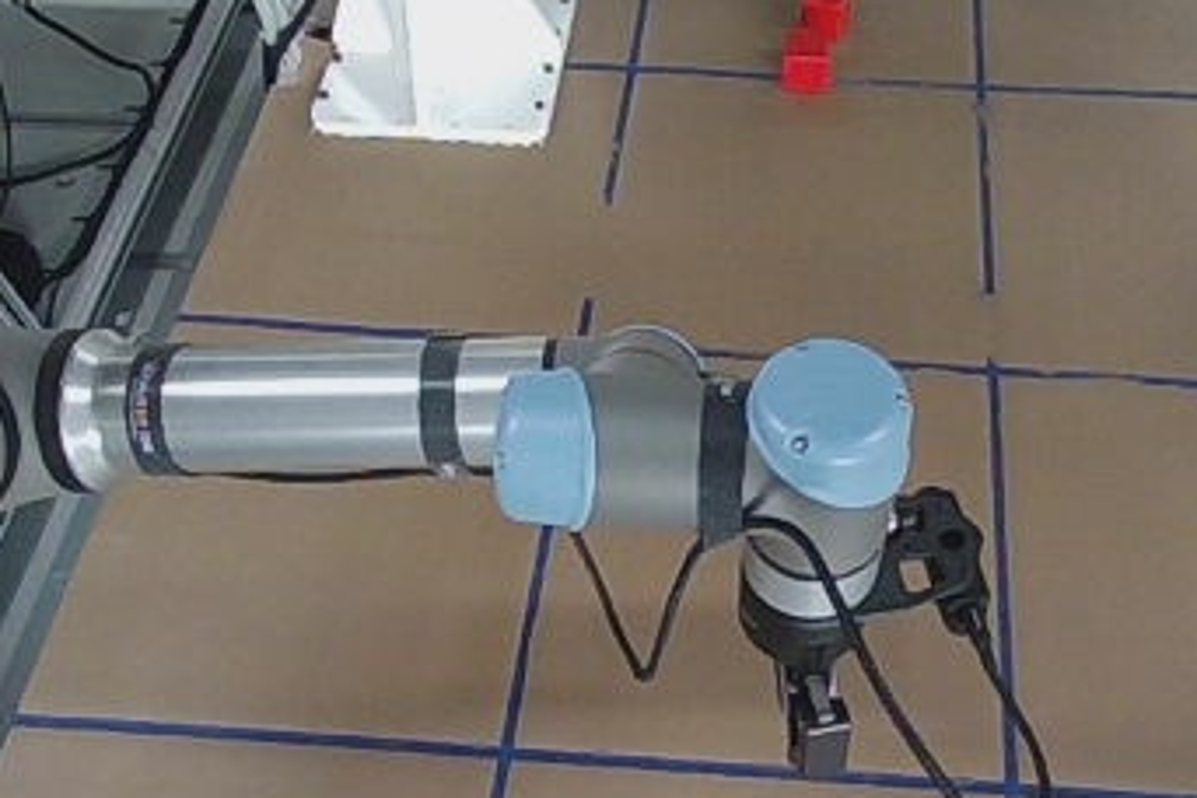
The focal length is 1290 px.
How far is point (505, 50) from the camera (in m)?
1.423
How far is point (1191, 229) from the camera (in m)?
1.346
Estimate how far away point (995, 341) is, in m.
1.261
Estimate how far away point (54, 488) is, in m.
0.733
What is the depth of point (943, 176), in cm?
138.8
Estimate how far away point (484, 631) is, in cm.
108.4
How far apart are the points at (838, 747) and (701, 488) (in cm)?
23.0
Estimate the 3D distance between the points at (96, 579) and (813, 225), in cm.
74.9
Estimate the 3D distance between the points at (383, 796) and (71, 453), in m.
0.413
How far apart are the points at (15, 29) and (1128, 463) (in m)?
2.463
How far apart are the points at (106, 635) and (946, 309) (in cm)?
81.1
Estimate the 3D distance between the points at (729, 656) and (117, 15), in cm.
224.9
